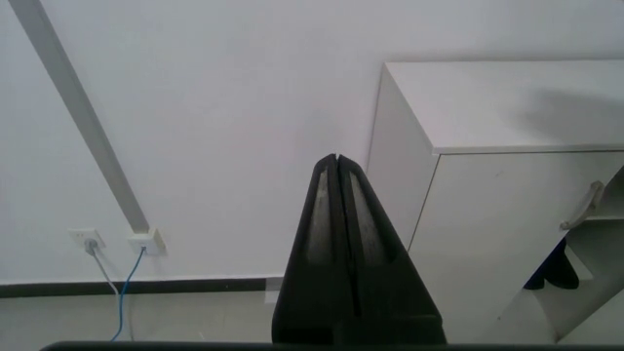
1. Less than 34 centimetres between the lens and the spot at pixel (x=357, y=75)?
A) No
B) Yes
A
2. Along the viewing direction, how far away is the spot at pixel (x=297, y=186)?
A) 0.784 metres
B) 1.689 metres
A
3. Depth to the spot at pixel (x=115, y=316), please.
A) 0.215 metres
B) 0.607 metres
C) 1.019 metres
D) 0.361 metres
C
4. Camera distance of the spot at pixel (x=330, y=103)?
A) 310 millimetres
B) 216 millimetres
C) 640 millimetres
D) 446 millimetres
C
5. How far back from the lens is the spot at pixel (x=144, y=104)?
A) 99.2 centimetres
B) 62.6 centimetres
B
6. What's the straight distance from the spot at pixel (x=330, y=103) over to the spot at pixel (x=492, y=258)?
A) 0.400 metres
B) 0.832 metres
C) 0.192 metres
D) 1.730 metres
A
